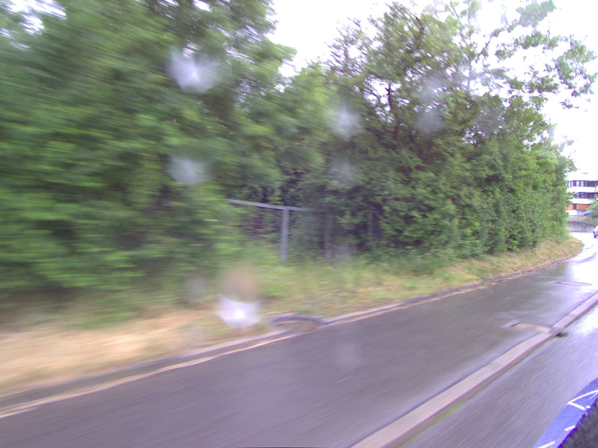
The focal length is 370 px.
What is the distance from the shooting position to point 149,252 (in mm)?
4831

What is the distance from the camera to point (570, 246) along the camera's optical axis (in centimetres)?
2022

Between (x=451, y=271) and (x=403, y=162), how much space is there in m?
3.04

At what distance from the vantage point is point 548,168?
19217 mm

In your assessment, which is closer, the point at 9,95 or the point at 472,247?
the point at 9,95

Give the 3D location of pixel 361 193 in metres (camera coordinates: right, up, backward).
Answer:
(1.98, 0.94, -11.99)

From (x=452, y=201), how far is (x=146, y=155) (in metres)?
8.38

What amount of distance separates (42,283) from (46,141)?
63.1 inches

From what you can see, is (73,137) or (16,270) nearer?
(16,270)

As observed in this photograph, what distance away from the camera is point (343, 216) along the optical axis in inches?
468

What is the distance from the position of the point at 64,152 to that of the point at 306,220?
27.4 feet

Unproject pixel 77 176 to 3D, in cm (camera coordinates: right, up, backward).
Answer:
(-296, 62, -482)

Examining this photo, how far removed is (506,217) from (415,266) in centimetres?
499

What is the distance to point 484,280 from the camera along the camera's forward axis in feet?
32.0

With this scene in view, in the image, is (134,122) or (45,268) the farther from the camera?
(134,122)

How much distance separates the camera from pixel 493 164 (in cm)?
1236

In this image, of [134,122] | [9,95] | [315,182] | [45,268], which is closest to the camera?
[9,95]

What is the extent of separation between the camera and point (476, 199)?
11785 mm

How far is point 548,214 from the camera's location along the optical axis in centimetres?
1786

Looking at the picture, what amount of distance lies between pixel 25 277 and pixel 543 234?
17887 mm

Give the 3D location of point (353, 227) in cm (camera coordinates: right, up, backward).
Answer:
(164, -9, -1137)

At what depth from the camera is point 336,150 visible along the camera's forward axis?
13690mm

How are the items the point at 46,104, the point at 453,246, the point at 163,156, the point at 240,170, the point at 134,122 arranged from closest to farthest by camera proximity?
the point at 46,104 → the point at 134,122 → the point at 163,156 → the point at 240,170 → the point at 453,246
